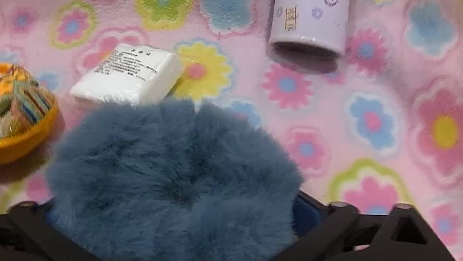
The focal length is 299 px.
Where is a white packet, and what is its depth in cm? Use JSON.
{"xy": [128, 79], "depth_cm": 17.6}
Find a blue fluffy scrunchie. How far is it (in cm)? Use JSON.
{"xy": [172, 171], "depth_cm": 11.0}
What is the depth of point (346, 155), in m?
0.16
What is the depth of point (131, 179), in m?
0.11
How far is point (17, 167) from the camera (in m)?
0.15
